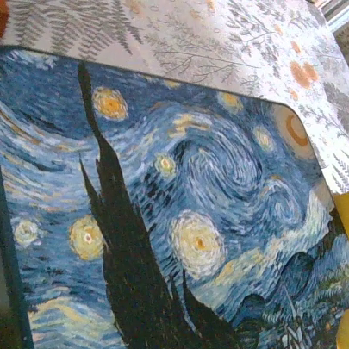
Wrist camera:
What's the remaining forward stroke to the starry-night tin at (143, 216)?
0.9 inches
